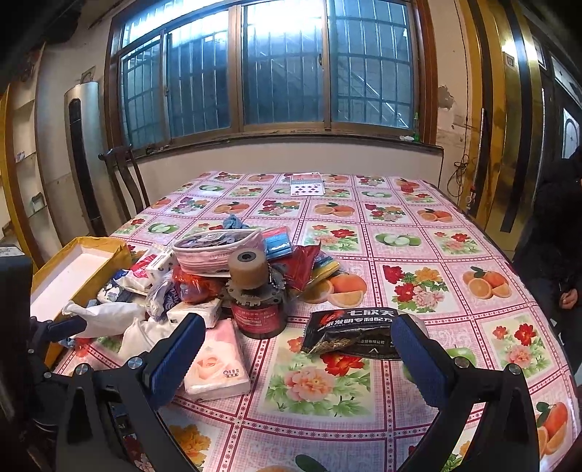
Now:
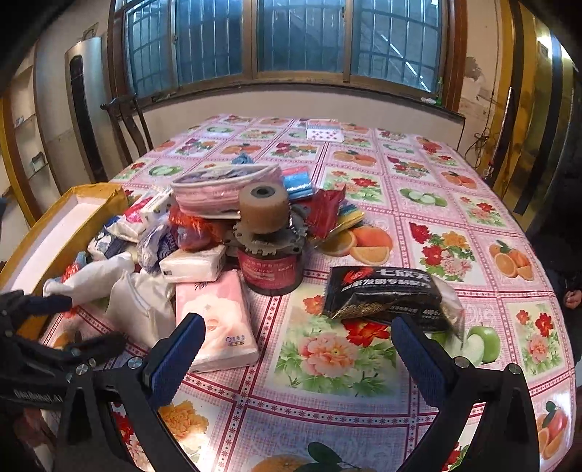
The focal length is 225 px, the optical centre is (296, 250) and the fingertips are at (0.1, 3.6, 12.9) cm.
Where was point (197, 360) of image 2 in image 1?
[200, 387]
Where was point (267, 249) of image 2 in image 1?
[253, 301]
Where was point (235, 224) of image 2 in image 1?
[228, 282]
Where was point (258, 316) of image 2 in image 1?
[250, 356]
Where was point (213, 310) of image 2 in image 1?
[213, 351]
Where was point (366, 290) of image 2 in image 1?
[336, 329]
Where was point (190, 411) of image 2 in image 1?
[194, 432]
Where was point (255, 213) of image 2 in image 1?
[241, 274]
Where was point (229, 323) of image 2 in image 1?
[225, 360]
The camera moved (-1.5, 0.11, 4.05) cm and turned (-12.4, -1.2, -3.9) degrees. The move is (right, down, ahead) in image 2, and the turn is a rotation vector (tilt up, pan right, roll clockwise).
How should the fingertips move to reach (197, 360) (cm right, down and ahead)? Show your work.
Same point in image 1: (200, 387)
Lens distortion: too large to triangulate
Depth ≈ 12.3 cm
Right of the camera ≈ -6.5 cm
Down from the camera ≈ 7.2 cm
Offset = (right, down, depth) - fingertips = (-6.5, 7.2, 12.3) - (0.1, 3.6, 12.9) = (-6.6, 3.6, -0.6) cm
Would closing now pinch that exact spot? no
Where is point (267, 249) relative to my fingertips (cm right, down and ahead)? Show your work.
Same point in image 1: (253, 301)
Lens distortion: too large to triangulate
Depth ≈ 15.6 cm
Right of the camera = (x - centre x) * depth / focal length = (267 - 296) * 15.6 / 225 = -2.0 cm
Down from the camera = (y - centre y) * depth / focal length = (249 - 250) * 15.6 / 225 = -0.1 cm
Offset = (right, down, depth) - fingertips = (-2.0, -0.1, 15.6) - (0.1, 3.6, 12.9) = (-2.1, -3.7, 2.7) cm
Would closing now pinch that exact spot? no
